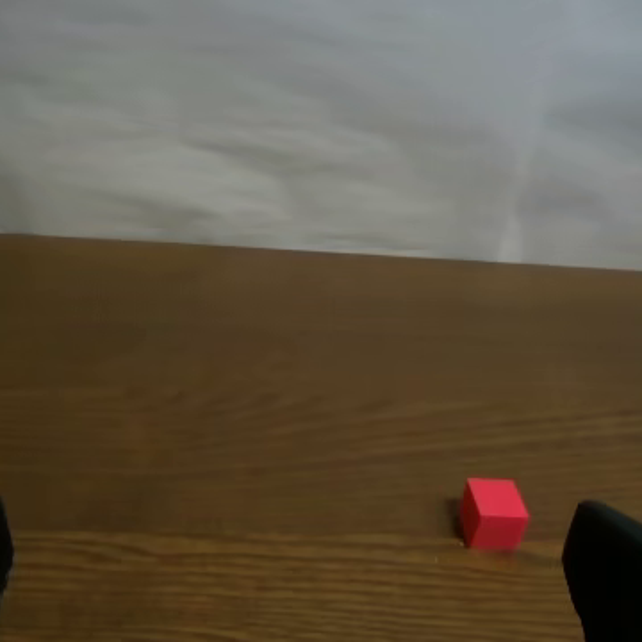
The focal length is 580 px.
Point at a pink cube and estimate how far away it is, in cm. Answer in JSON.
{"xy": [493, 510], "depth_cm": 30.1}
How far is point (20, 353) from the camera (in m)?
0.429
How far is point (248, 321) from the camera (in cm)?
49.3
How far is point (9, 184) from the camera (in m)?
0.603
